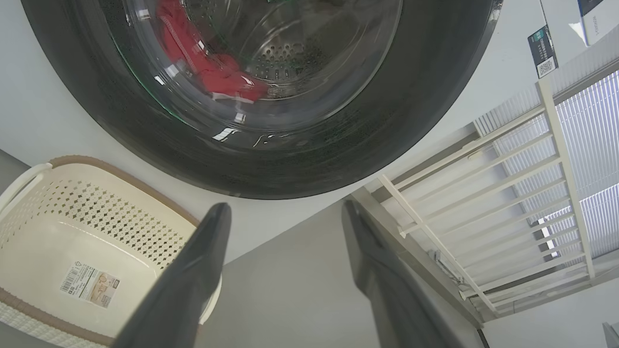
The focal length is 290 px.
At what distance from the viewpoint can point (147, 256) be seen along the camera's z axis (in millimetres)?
524

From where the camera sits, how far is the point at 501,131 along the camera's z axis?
157.9 cm

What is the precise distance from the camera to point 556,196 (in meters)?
1.925

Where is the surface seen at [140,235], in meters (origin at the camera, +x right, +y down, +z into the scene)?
(-0.316, 0.116, 0.505)

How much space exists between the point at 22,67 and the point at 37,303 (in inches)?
12.89

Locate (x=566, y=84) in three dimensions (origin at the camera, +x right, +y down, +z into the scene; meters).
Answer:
(1.282, -0.444, 1.484)

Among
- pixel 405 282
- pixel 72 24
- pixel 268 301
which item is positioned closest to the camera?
pixel 405 282

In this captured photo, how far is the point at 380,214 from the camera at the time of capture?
1.810 metres

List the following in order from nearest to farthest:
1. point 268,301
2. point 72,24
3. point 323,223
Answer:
point 72,24, point 268,301, point 323,223

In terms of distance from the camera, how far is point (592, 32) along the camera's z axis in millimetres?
366

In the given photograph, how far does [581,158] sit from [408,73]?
2074mm

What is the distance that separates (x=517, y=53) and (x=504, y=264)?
2.554 metres

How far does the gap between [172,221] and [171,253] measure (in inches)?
2.98

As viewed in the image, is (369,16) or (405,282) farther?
(369,16)

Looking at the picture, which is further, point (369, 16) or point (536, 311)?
point (536, 311)

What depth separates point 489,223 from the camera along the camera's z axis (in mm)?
2040

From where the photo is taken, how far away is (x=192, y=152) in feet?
1.280

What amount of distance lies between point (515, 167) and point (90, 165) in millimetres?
2065

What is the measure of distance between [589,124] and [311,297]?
182.0 centimetres

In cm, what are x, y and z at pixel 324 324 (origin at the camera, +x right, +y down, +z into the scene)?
(4.8, 48.5, 89.9)

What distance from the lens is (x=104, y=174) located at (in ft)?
1.394

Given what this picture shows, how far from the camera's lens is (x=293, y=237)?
3.426ft

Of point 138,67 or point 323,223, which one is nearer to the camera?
point 138,67
